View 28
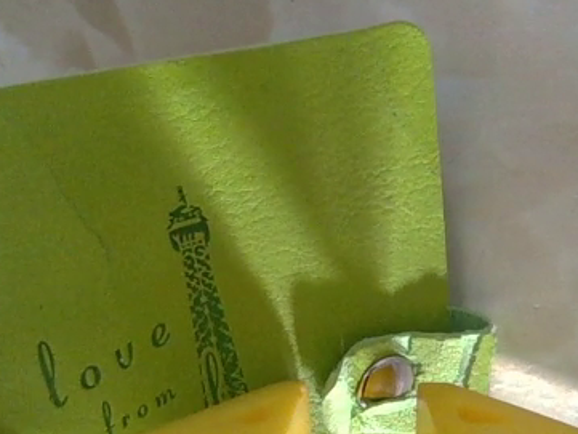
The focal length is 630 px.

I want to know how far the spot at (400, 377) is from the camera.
That's 9.8 cm.
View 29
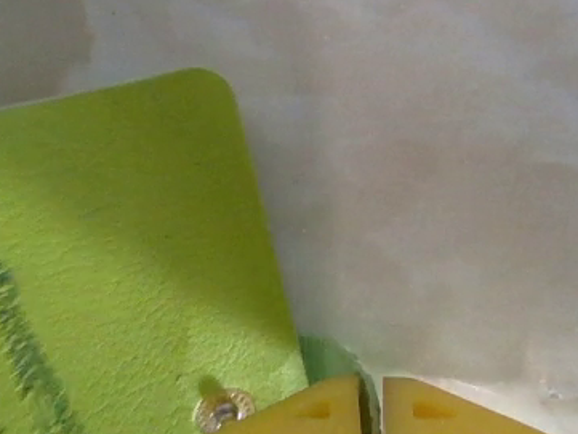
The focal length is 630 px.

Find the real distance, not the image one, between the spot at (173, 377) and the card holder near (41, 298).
2.1 cm or so.
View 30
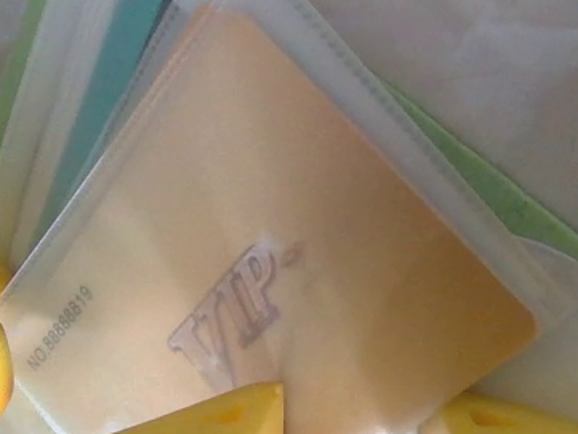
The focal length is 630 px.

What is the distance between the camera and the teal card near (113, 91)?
Roughly 10.7 cm.
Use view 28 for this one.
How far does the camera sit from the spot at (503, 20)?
Looks like 8.9 cm.
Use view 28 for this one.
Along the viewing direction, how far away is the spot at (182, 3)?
Approximately 11.0 cm.
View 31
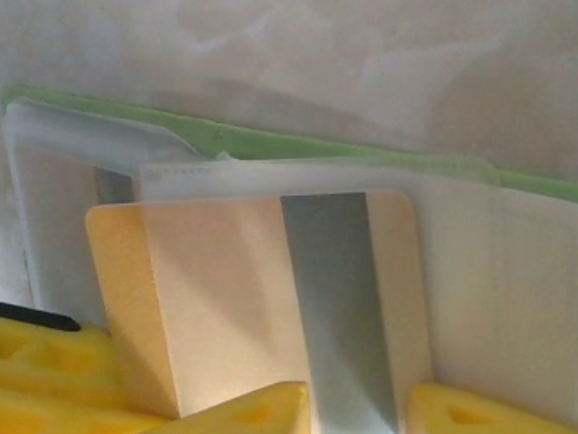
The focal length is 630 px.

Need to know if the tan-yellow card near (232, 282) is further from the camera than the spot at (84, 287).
No.
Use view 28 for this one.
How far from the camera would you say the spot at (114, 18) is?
11.6 cm, roughly.
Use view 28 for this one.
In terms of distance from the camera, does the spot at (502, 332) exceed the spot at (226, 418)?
Yes.
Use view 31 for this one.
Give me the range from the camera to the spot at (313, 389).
Maybe 9.8 cm.
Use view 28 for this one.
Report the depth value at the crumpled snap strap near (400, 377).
Looks like 9.8 cm.
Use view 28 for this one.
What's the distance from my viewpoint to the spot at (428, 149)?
9.4 cm.
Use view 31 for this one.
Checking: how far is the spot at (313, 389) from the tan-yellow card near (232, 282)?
Around 2.0 cm, point to point.
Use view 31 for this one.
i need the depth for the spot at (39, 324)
13.3 cm.
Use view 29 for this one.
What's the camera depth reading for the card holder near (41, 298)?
I'd say 8.5 cm.
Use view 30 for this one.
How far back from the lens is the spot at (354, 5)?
Depth: 8.0 cm.
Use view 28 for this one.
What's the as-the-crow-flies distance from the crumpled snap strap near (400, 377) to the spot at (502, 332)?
That's roughly 2.0 cm.
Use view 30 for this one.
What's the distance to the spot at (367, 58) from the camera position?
8.1 cm or so.
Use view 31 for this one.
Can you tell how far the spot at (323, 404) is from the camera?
Close to 9.8 cm.
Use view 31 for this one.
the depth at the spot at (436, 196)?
About 8.0 cm from the camera.
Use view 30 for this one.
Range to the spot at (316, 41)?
Somewhere near 8.1 cm.
